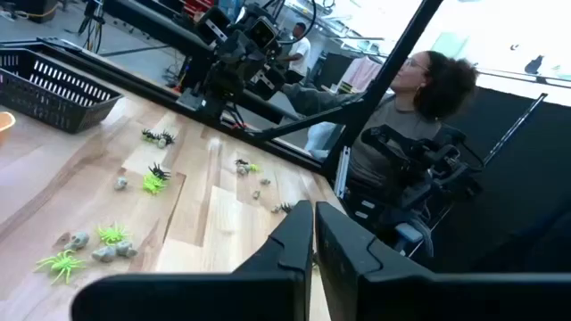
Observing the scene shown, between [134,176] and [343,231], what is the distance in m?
0.387

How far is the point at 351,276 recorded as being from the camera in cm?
6.5

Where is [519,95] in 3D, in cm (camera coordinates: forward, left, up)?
(238.0, -193.0, 56.0)

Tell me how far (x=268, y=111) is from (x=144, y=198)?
2.447 ft

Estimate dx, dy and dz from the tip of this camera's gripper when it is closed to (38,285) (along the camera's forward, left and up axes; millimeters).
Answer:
(109, 200, -75)

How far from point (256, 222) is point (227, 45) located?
1.036 feet

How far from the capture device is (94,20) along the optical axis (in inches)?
39.73

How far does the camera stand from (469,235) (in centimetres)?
218.9

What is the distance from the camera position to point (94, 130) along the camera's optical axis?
44.2 centimetres

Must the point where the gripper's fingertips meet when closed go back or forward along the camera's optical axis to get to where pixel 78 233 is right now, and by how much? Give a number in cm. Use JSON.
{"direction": "forward", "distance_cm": 16.3}

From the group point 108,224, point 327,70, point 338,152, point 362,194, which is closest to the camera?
point 108,224

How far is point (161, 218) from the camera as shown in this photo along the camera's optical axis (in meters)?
0.348

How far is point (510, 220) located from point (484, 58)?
2375mm

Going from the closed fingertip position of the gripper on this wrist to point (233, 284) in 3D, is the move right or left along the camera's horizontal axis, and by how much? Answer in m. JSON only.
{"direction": "left", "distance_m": 0.017}

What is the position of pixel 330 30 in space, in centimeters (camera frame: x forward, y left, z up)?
(441.6, -65.3, 203.0)

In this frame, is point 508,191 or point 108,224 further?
point 508,191

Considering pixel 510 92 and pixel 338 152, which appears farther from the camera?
pixel 510 92

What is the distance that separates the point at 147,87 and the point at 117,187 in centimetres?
40.5

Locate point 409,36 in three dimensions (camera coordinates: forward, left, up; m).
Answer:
(0.698, -0.295, 0.309)

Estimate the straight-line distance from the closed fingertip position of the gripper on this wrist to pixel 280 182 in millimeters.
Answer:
526

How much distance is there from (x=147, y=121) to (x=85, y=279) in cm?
38.9

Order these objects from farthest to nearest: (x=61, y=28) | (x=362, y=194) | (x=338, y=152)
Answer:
(x=61, y=28) > (x=362, y=194) > (x=338, y=152)

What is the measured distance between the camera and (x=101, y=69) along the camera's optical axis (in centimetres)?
63.7

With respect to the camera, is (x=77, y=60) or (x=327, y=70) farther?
(x=327, y=70)

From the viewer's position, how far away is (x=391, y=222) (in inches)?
34.62

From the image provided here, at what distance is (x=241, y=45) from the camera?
51.2 cm

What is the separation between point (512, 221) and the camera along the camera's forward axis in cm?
196.8
